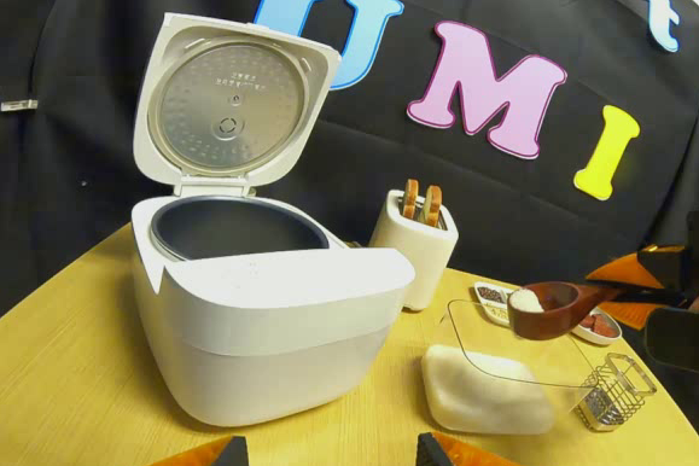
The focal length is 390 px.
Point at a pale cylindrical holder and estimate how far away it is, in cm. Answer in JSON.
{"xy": [426, 243], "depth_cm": 59.0}
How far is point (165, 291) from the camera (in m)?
0.27
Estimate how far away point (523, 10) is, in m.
0.63
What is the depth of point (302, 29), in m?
0.68
